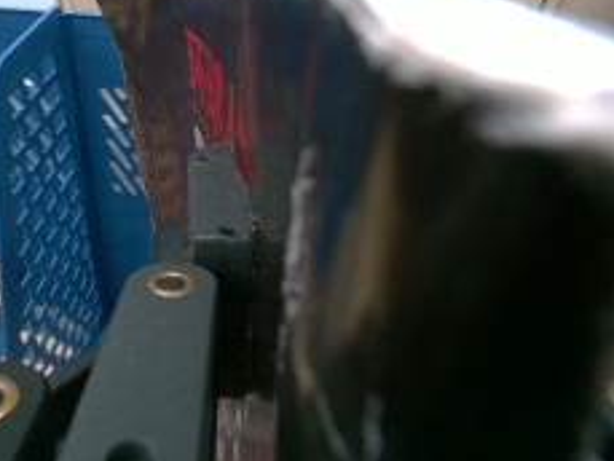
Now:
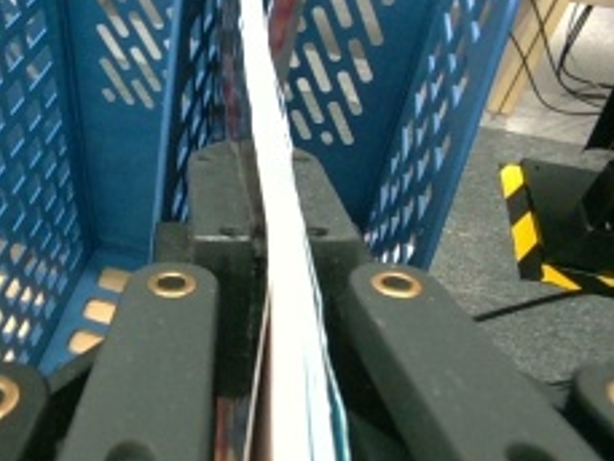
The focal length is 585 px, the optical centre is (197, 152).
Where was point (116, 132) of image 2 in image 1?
[124, 215]
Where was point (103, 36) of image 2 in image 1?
[111, 147]
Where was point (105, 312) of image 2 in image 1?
hidden
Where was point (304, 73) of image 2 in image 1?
hidden
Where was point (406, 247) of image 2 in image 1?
hidden
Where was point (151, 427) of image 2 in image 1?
on the gripper
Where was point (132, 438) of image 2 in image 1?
on the gripper
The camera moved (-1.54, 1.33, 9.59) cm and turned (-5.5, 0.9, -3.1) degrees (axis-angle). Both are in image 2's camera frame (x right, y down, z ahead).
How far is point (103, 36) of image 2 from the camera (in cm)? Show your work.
Same point in image 1: (111, 147)
Lens distortion: small
Corrected for the turn = (111, 147) rotated by (5.5, -0.9, 3.1) degrees = (103, 86)
Shift in y = 86 - 36 = 50 px
Pixels from centre = 86 - 152 = -66 px
Depth = (focal length * move down - pixels from centre * move ahead) / shift = (585 * 1.33 - (-66) * 9.59) / 50 = (778.05 - (-632.94)) / 50 = 1410.99 / 50 = 28.2 cm
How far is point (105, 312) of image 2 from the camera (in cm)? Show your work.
Same point in image 1: hidden, so can't triangulate
Depth: about 36.7 cm
